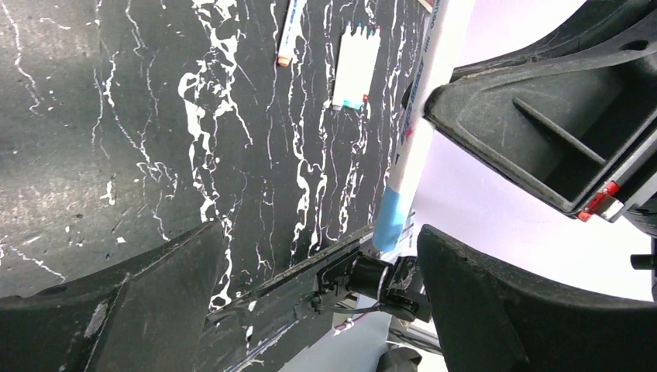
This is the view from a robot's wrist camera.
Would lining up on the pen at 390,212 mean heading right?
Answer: Yes.
